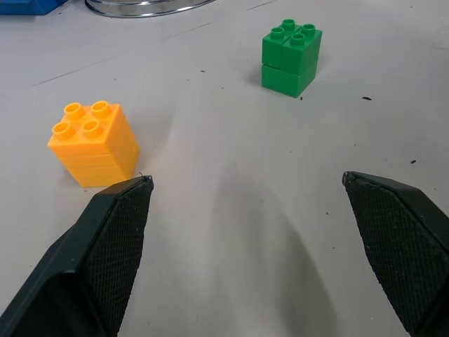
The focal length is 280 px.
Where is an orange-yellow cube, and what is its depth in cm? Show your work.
Location: (93, 142)
Edges: (57, 158), (130, 129)
Size in pixels = √((130 − 57)² + (158 − 129)²) = 79 px
True size ≈ 4.0 cm
Distance from the camera = focal length × true size ÷ size in pixels = 280 × 4.0 ÷ 79 = 14.2 cm
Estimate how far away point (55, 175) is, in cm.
16.9
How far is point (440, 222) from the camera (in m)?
0.063
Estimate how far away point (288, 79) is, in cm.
19.1
